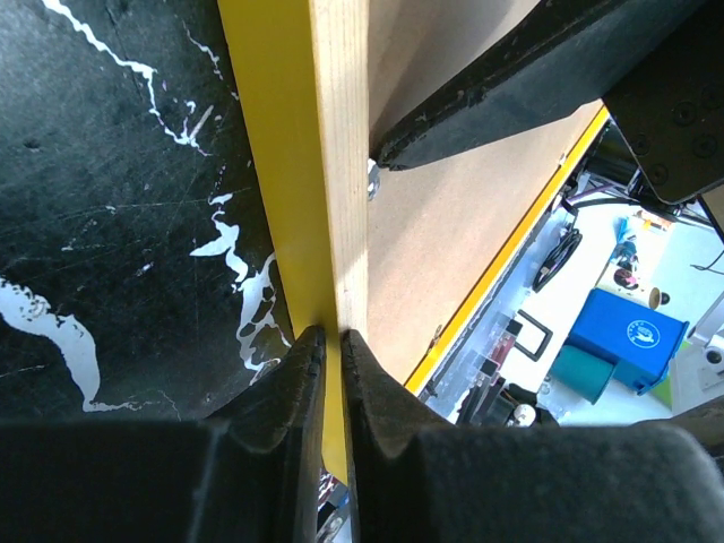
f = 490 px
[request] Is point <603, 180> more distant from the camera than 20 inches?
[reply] yes
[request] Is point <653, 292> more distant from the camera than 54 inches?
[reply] yes
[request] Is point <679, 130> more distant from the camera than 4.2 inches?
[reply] yes
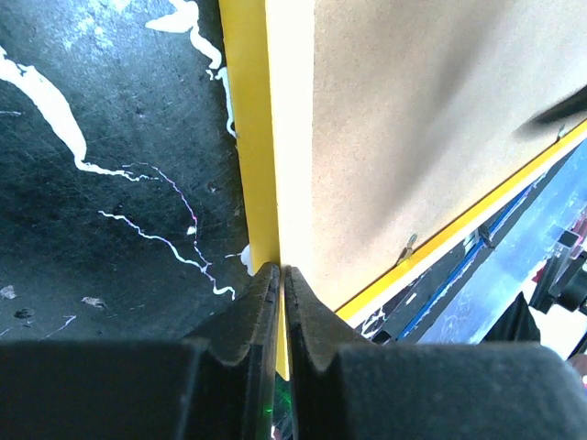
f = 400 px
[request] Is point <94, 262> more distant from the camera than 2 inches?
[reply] yes
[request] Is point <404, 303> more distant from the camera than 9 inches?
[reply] yes
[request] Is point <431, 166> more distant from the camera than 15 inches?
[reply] no
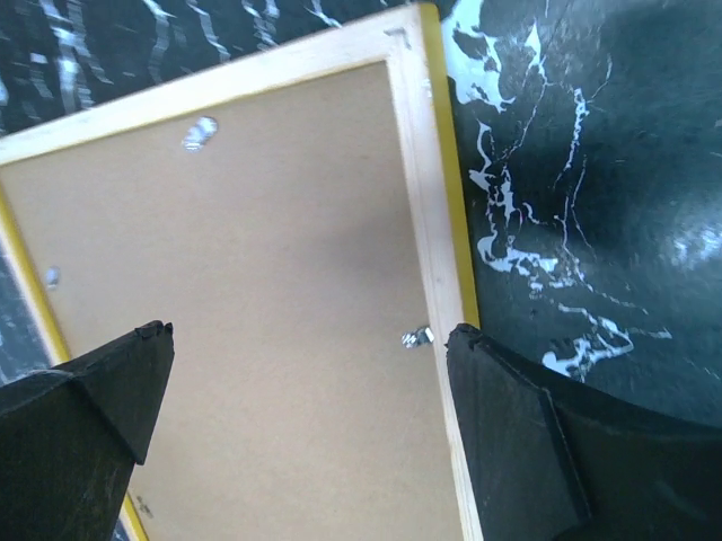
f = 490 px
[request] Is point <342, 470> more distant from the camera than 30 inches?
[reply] no
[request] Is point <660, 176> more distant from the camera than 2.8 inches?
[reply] yes
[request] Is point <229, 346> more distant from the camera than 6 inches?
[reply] yes
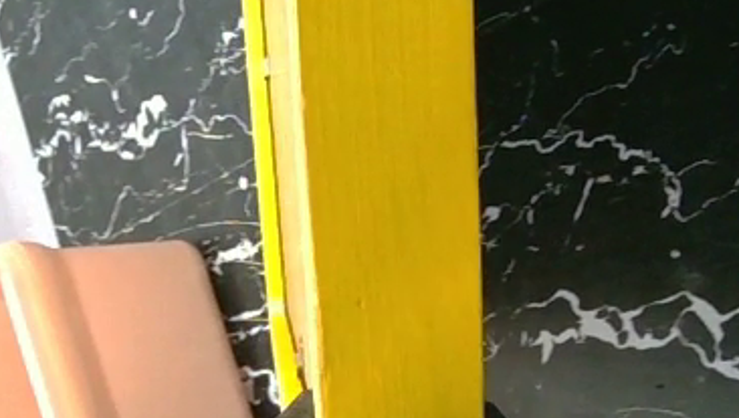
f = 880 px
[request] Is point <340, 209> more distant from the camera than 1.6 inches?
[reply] yes
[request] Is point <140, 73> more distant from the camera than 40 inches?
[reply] no
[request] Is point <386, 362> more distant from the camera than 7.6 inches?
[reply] no
